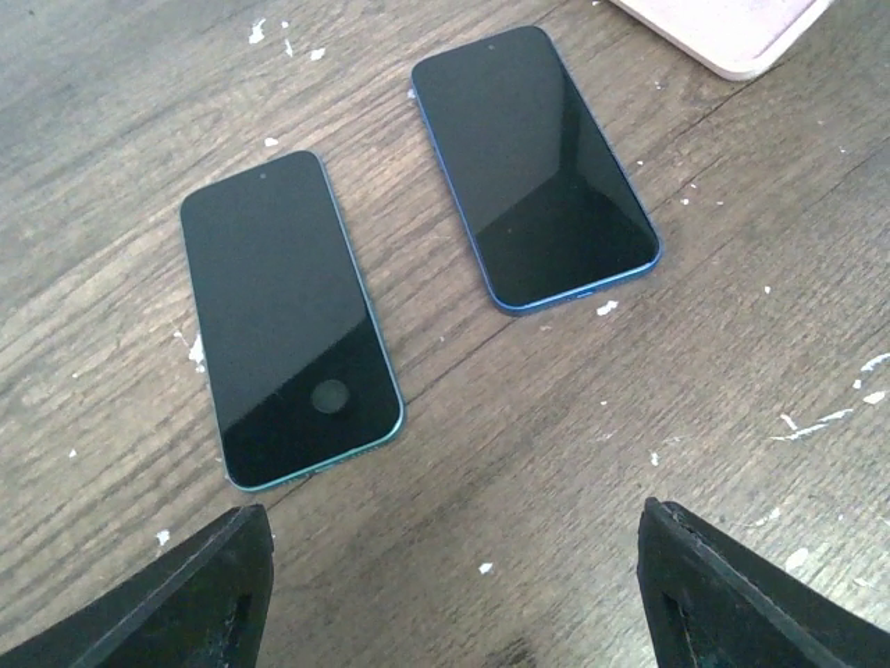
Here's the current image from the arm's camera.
Prompt: In the gripper frame, how far must I translate up or down so I'm aligned with the pale pink case at (733, 35)?
[A] up by 0.095 m
[B] down by 0.095 m
Response: [A] up by 0.095 m

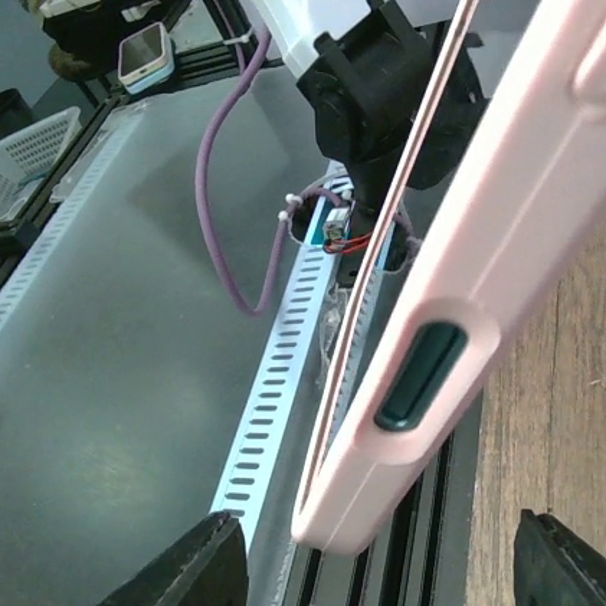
Prompt: In the gripper frame, how far must I translate up or down so I'm aligned with the pale pink case at (602, 75)?
[A] up by 0.072 m
[B] down by 0.072 m
Response: [A] up by 0.072 m

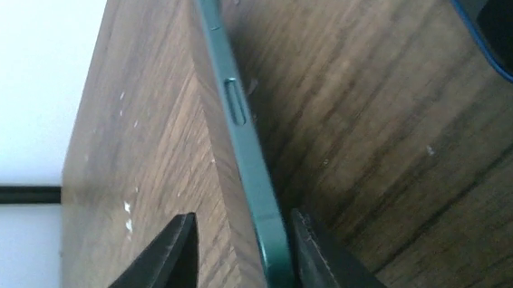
Prompt: In the gripper frame, how far must I translate up or down so I'm aligned with the dark green phone at (255, 219), in m?
Response: up by 0.013 m

